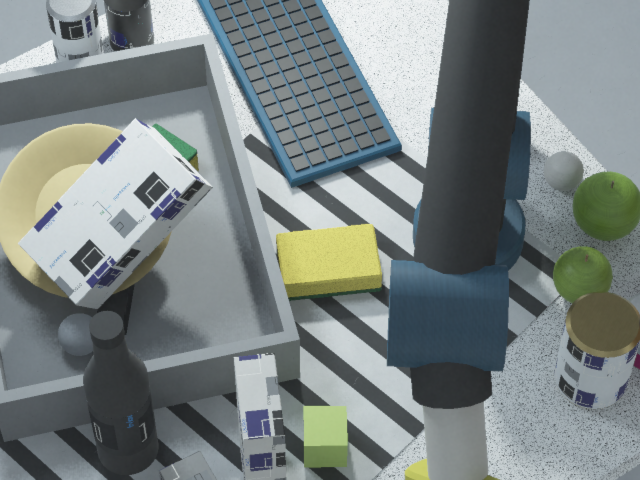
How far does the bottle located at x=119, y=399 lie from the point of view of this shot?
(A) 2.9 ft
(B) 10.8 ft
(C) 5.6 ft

C

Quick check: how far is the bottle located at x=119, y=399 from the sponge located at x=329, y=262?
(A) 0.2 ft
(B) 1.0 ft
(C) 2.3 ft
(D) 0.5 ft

B

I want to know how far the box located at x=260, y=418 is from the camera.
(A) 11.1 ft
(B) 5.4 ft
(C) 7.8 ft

B

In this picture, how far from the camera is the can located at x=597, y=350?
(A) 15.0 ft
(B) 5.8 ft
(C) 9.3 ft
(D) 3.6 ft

B

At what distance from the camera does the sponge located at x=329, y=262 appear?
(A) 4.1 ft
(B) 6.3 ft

B

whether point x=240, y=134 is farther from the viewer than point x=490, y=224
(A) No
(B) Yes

B

